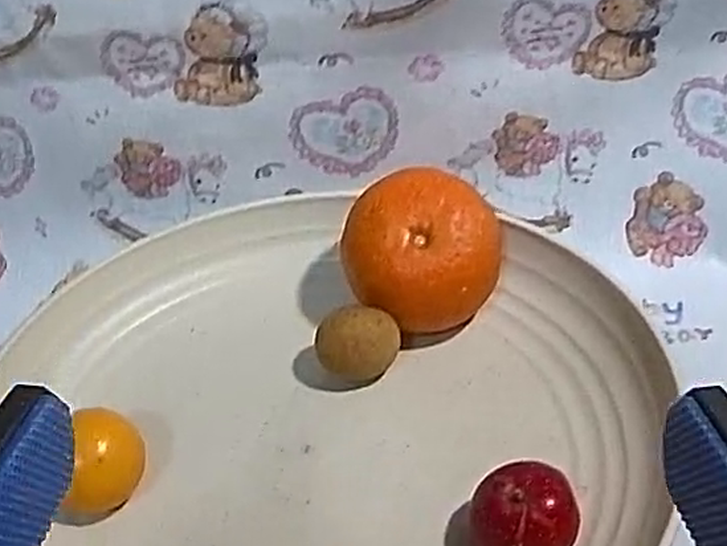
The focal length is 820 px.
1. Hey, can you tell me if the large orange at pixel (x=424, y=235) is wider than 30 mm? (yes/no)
yes
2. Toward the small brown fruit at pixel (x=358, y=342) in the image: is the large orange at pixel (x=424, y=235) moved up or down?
down
